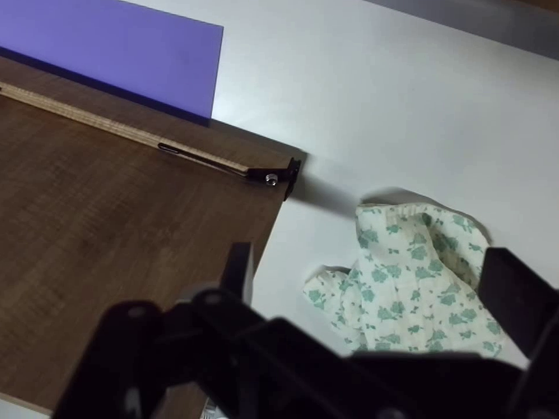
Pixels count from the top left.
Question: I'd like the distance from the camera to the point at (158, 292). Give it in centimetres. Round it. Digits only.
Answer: 29

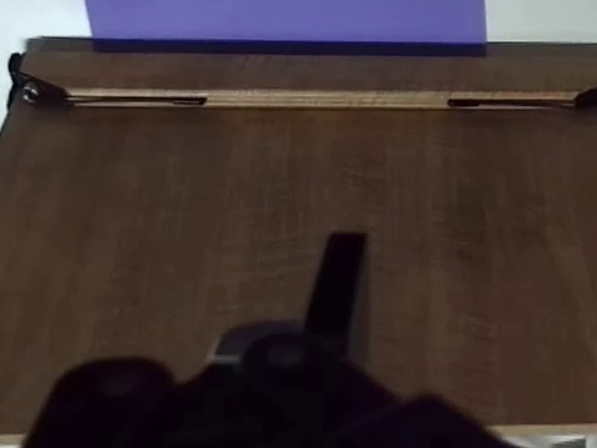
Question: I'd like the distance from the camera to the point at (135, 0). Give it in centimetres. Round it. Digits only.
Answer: 61

